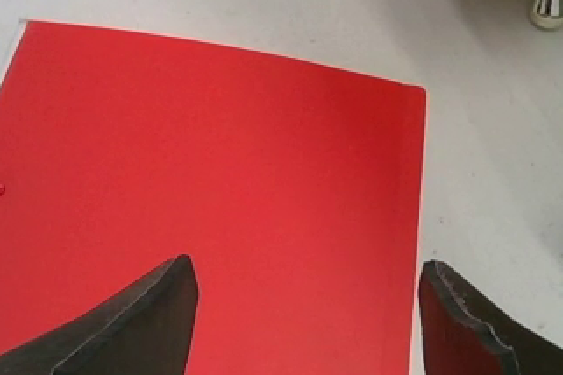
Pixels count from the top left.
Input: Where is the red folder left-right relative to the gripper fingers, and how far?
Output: Left: 10.8 cm
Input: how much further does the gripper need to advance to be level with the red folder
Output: Around 17.7 cm
